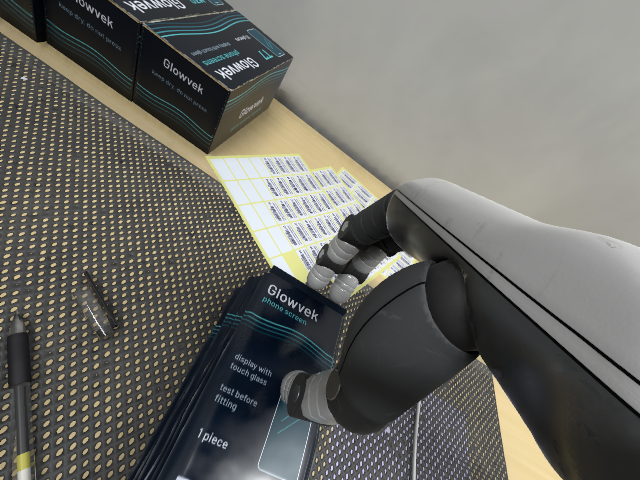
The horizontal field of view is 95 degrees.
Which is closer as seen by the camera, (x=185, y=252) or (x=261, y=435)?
(x=261, y=435)

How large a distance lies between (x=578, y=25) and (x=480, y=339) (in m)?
0.53

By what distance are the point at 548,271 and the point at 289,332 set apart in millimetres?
200

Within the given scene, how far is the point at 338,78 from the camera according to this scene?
0.51 m

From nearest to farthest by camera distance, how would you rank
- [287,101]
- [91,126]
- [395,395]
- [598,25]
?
[395,395] → [91,126] → [598,25] → [287,101]

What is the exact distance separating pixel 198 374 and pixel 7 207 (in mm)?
199

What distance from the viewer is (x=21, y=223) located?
0.750ft

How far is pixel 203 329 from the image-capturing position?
25.8 cm

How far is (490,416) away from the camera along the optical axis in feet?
1.30

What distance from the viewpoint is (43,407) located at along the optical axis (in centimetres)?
18.3

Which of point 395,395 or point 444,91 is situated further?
point 444,91

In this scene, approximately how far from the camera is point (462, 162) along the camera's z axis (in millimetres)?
548

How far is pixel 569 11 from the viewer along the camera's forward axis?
0.39m

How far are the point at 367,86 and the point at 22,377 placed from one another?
0.55 meters

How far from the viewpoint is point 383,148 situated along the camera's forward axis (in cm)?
57.2

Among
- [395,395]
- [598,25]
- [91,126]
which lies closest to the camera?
[395,395]

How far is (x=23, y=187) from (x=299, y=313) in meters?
0.25

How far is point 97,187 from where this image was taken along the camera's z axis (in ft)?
0.91

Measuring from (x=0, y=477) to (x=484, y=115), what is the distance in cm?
65.2

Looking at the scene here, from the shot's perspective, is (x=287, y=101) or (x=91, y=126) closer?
(x=91, y=126)

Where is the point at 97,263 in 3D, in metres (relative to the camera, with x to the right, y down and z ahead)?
(-0.184, 0.019, 0.242)

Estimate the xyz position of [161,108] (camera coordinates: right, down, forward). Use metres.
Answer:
(-0.190, -0.158, 0.352)

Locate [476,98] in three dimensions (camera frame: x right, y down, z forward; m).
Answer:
(0.255, -0.230, 0.477)
